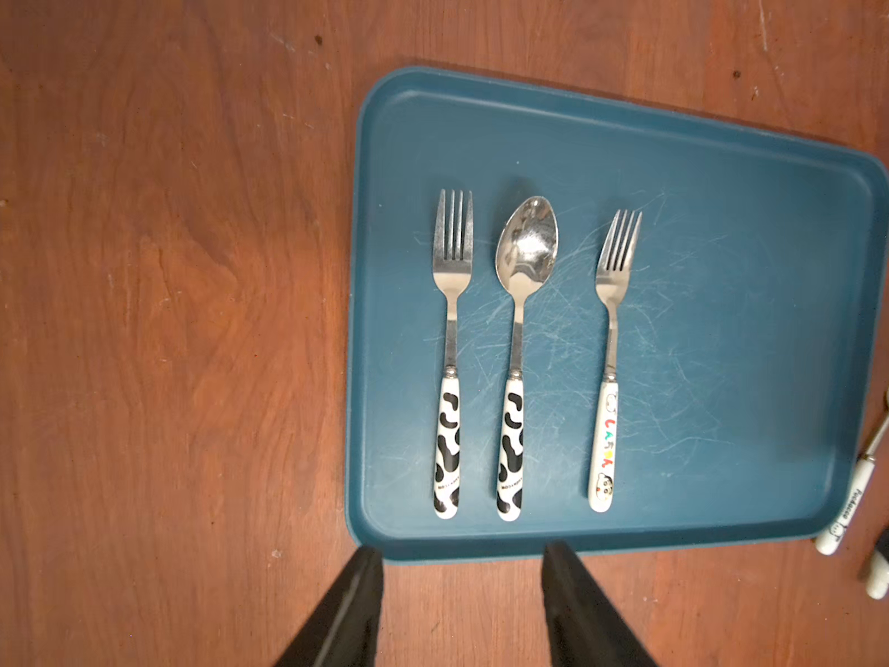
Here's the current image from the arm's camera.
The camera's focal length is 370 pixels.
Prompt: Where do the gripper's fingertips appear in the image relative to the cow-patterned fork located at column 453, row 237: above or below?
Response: below

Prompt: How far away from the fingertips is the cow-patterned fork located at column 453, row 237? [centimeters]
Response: 16.2

